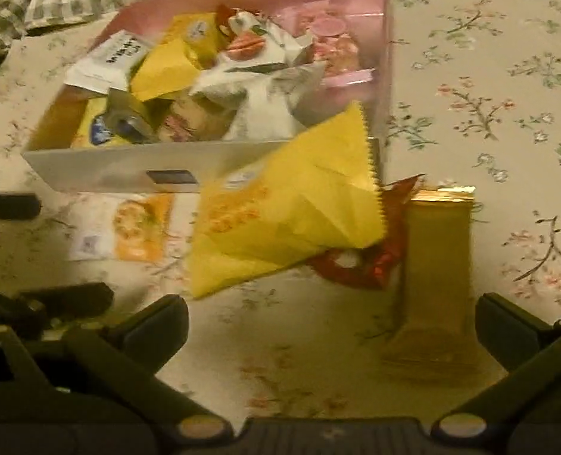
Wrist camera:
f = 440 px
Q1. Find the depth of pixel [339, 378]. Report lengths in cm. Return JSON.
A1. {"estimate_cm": 19.7}

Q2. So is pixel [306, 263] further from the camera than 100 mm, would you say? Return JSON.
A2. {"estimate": true}

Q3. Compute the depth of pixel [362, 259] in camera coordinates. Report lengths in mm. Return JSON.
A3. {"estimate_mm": 207}

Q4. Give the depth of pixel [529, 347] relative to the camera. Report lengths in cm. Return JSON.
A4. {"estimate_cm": 8.8}

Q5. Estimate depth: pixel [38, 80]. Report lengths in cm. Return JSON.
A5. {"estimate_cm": 42.0}

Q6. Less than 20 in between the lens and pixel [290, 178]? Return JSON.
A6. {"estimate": true}

